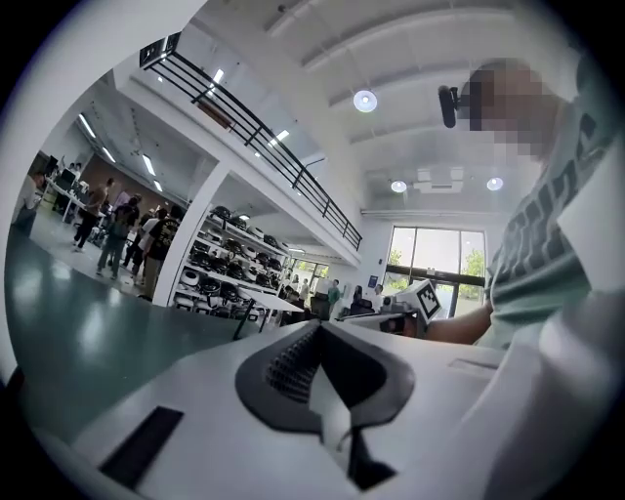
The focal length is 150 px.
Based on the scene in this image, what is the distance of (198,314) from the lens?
2006 mm

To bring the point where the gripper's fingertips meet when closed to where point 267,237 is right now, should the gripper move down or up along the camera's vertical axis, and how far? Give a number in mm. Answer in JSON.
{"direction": "up", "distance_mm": 288}

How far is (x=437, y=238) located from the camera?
481.1cm

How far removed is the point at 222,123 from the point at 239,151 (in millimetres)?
766

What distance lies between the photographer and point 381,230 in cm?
604.8

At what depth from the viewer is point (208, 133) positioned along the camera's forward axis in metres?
1.717

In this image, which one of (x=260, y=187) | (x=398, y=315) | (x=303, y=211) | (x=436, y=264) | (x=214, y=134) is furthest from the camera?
(x=436, y=264)

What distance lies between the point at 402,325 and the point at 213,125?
10.399 feet

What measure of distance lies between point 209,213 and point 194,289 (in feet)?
4.164

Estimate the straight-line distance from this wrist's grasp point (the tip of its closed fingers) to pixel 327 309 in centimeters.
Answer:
338.2

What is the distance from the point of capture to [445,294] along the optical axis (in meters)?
3.988

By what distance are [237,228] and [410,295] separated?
110.84 inches

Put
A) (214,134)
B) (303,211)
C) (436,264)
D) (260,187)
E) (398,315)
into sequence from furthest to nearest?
(436,264) > (303,211) > (260,187) > (214,134) > (398,315)

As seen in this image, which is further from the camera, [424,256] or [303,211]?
[424,256]

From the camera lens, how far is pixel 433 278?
14.490 feet

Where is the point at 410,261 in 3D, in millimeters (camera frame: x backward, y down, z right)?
(-5145, 487, 3719)

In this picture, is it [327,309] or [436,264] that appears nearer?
[327,309]

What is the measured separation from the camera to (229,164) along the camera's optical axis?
2.096m

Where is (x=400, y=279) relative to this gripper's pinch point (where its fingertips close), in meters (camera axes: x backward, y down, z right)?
(-4.988, 1.131, 3.264)

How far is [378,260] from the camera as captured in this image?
18.452ft

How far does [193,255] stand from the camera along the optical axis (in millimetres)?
2048

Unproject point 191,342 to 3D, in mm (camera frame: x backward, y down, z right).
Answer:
(-1263, 1102, -1442)

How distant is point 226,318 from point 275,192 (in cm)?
268.1

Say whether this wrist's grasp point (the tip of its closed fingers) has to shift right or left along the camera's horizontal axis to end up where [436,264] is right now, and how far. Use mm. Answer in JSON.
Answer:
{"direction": "right", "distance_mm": 4456}

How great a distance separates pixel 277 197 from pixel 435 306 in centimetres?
312.3

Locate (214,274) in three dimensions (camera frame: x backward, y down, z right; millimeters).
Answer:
(-2210, 446, -1702)

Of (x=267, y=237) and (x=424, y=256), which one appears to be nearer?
(x=267, y=237)
